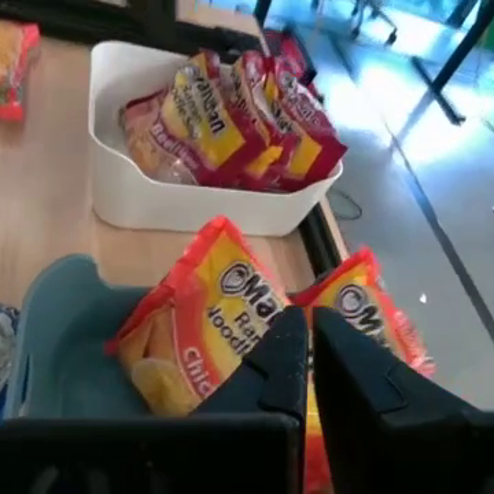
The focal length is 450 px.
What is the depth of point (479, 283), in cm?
189.7
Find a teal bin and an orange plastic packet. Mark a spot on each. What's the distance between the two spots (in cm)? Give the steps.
Teal bin: at (69, 383), depth ≈ 26.1 cm
Orange plastic packet: at (198, 323), depth ≈ 24.4 cm
Offset in the image plane ≈ 8.9 cm
Depth offset = 26.1 - 24.4 = 1.7 cm
Straight-line distance = √(offset in the image plane² + depth offset²) = √(8.9² + 1.7²) = 9.1 cm
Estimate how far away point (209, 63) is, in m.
0.370
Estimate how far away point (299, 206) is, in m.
0.379
